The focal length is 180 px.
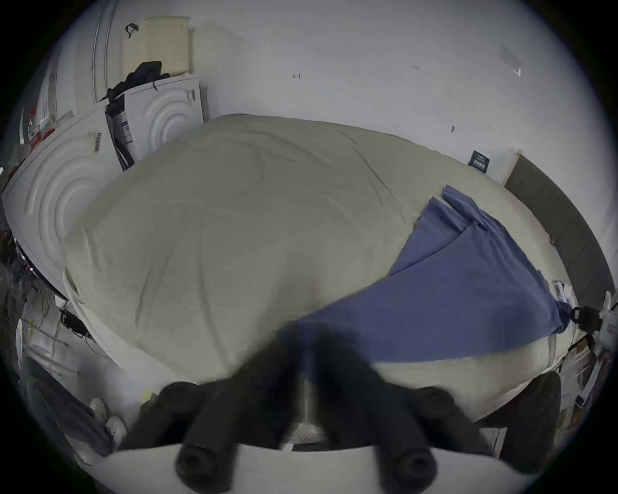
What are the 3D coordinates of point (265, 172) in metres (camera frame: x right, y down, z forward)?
(-0.096, -0.162, 0.367)

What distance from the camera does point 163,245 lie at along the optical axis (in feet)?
0.742

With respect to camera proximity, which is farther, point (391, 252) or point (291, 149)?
point (291, 149)

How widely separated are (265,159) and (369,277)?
0.373m

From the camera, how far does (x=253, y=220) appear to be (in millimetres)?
270

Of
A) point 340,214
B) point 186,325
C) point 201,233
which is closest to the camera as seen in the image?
point 186,325

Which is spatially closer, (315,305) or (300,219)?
(315,305)

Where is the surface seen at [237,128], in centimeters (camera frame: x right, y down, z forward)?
(-30.5, -50.5, 62.7)

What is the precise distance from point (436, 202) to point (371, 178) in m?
0.160

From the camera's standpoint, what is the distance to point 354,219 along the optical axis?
28.9 cm

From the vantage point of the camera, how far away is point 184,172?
366 millimetres

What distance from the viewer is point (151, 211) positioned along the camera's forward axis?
0.272m

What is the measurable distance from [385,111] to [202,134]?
3.118ft

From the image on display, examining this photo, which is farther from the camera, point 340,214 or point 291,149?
point 291,149

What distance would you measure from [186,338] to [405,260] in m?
0.301

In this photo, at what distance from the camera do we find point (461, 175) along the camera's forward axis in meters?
0.591

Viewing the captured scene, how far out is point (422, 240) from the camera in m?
0.273

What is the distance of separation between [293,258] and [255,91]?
3.797 feet

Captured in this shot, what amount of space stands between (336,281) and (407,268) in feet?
0.346

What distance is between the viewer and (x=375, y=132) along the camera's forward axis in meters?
0.802

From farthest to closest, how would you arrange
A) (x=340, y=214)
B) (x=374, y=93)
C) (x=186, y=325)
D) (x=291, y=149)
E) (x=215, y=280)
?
(x=374, y=93) > (x=291, y=149) > (x=340, y=214) > (x=215, y=280) > (x=186, y=325)

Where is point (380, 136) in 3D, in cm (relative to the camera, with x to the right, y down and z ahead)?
(34.8, -54.6, 74.7)

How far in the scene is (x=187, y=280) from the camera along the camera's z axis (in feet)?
0.648
